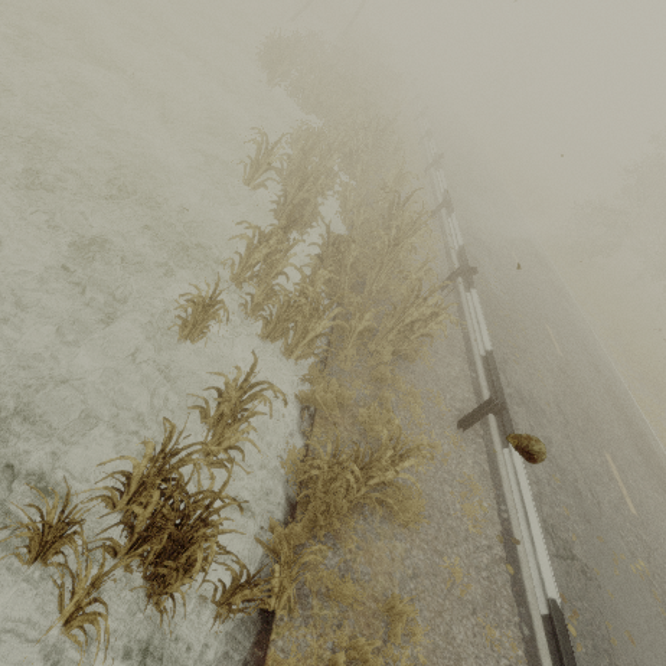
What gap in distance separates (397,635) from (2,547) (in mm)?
4210

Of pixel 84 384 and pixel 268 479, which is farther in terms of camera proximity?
pixel 268 479

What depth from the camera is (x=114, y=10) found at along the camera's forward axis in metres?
14.5

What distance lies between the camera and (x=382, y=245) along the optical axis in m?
9.67

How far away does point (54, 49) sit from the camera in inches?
418

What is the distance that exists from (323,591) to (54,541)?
2.98 m

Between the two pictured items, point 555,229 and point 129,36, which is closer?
point 129,36

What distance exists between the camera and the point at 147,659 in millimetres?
4514

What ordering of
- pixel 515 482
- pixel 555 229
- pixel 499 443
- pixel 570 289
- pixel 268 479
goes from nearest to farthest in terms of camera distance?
1. pixel 268 479
2. pixel 515 482
3. pixel 499 443
4. pixel 570 289
5. pixel 555 229

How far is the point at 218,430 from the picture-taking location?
5633mm

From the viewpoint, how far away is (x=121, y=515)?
16.2ft

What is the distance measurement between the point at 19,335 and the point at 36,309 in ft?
1.67

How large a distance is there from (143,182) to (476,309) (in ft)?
26.9

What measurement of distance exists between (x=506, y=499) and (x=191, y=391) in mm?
5639

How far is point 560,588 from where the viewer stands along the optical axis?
767cm

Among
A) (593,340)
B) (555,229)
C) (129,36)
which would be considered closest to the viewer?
(129,36)

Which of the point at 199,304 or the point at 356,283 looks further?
the point at 356,283

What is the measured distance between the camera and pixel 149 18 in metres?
15.9

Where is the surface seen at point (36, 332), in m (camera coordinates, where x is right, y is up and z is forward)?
(-3.90, 0.03, 5.78)

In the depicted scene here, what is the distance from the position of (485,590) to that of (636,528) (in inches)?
198

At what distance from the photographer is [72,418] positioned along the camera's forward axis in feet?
17.7
